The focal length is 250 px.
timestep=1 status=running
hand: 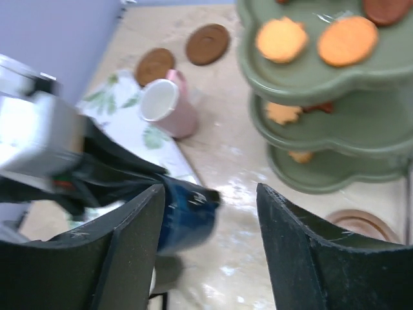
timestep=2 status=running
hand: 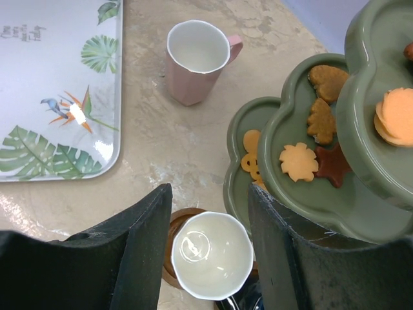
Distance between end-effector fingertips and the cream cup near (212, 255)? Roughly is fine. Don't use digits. twenty-three centimetres
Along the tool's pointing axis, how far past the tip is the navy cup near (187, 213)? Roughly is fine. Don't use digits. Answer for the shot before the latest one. four centimetres
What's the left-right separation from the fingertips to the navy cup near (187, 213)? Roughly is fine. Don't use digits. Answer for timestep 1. left: two centimetres
